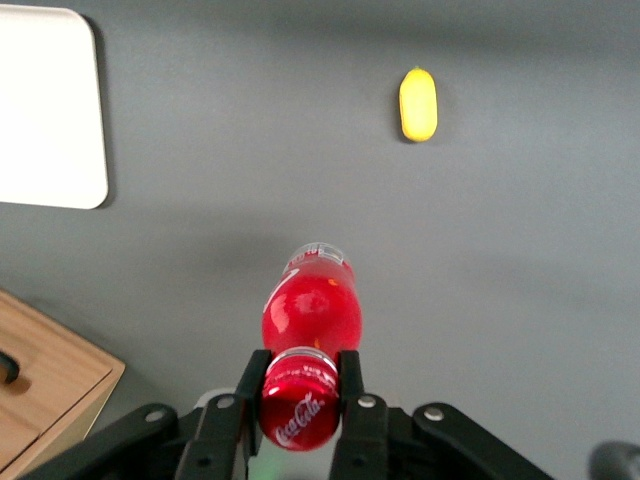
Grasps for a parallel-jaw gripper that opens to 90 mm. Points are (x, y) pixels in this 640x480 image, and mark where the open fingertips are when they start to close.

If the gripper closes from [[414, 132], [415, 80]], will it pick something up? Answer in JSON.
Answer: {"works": false, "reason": "too_narrow"}

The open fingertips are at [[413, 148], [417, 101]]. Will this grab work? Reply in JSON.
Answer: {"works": false, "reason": "finger_hits_object"}

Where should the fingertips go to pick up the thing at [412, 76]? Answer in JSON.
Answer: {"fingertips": [[390, 109], [440, 104]]}

